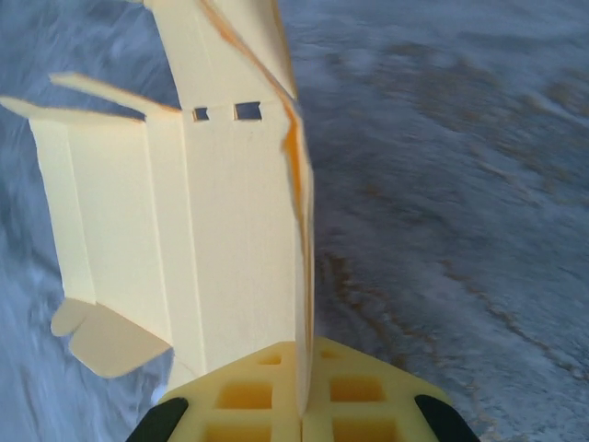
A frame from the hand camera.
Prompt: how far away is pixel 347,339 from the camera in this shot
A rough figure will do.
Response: Around 164 mm

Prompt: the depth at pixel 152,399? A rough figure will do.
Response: Around 238 mm

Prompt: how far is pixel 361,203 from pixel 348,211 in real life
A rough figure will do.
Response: Around 7 mm

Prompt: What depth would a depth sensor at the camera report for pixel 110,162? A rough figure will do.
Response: Around 161 mm

